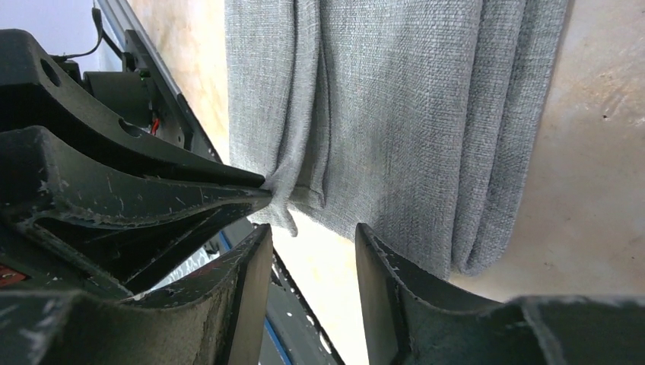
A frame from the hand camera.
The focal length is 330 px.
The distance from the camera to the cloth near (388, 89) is 0.130 m.
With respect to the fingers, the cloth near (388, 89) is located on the right.
